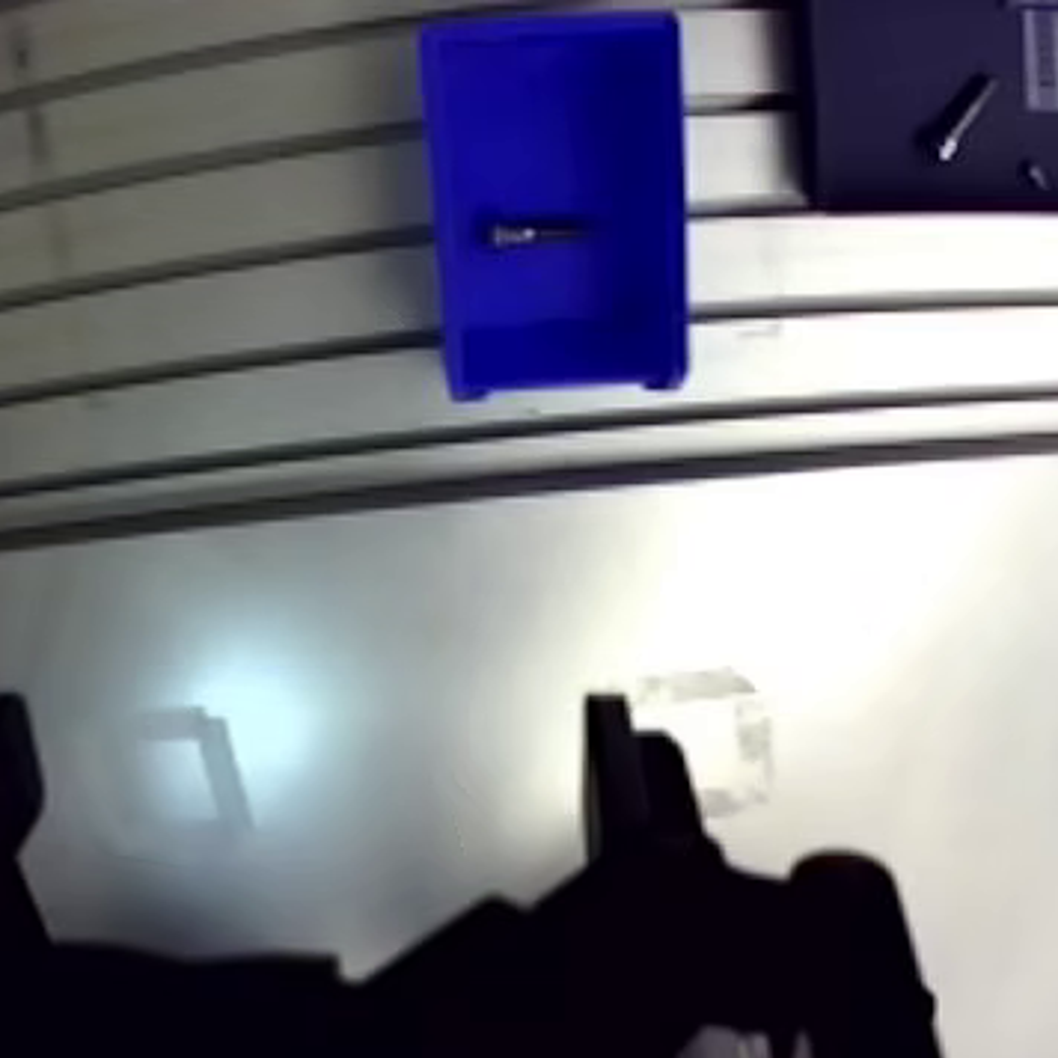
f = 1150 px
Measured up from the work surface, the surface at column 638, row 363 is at 3.3 cm.
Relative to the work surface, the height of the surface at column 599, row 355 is 2.6 cm.
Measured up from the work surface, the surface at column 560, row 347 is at 1.8 cm.
